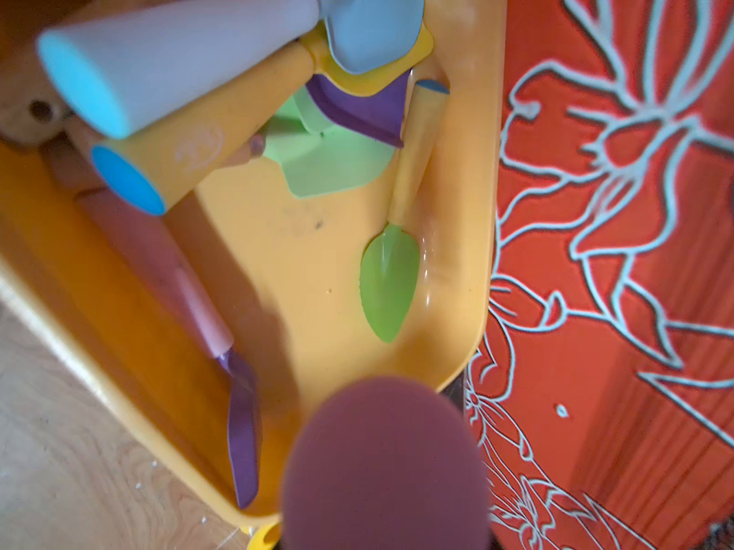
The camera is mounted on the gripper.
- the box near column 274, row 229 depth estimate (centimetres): 21.4
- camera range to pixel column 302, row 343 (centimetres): 26.6
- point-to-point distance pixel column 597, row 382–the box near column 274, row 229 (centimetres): 35.5
